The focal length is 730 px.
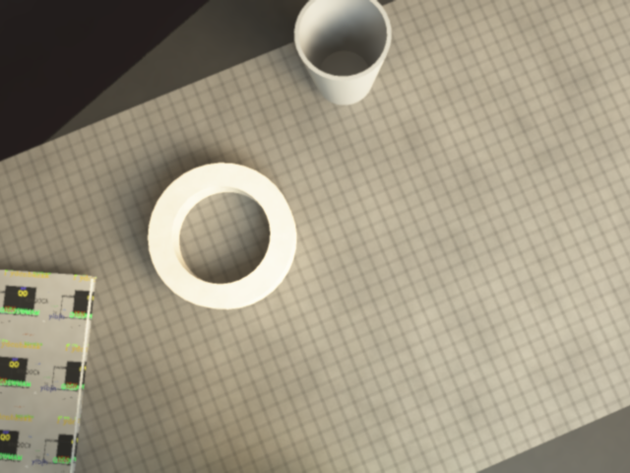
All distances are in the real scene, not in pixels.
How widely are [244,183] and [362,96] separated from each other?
0.388 ft

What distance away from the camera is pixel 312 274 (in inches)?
22.89

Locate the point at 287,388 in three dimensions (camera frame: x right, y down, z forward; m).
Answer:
(-0.021, 0.118, 0.571)

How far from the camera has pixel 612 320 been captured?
0.56 meters

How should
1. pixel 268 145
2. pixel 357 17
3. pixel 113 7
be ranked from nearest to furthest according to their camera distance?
pixel 357 17, pixel 268 145, pixel 113 7

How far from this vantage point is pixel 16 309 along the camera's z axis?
57.8 cm

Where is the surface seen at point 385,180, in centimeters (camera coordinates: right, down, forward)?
(5.7, -4.5, 58.8)

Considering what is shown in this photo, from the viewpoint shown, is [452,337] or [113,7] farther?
[113,7]

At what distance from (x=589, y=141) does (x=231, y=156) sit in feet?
0.95

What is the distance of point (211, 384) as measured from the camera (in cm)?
57.4

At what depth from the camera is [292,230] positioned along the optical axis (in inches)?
22.14

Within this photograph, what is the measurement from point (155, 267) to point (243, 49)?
193 mm

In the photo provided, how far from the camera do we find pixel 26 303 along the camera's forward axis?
579 millimetres

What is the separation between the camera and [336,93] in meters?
0.55

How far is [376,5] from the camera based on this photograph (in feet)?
1.69

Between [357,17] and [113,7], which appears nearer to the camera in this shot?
[357,17]

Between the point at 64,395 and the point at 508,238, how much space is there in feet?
1.20

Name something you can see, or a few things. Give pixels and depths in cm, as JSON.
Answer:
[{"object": "cup", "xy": [343, 46], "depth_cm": 59.4}]
